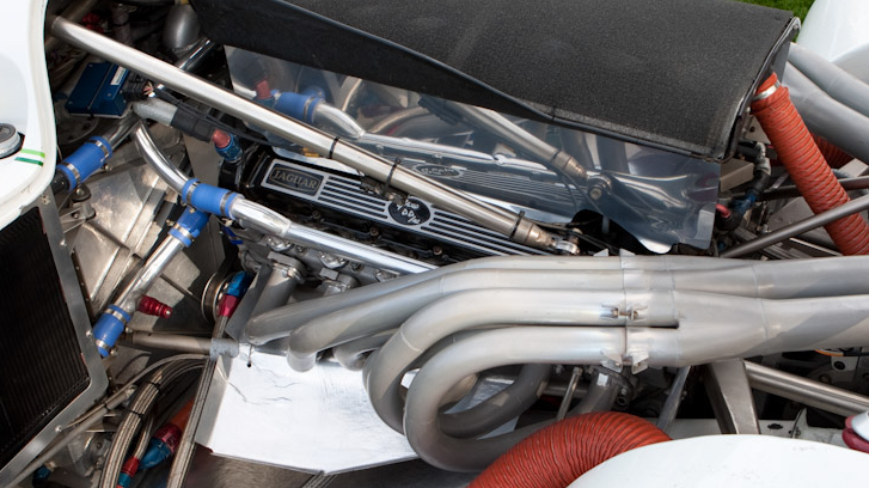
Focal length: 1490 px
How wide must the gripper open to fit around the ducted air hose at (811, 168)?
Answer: Approximately 0.2 feet.
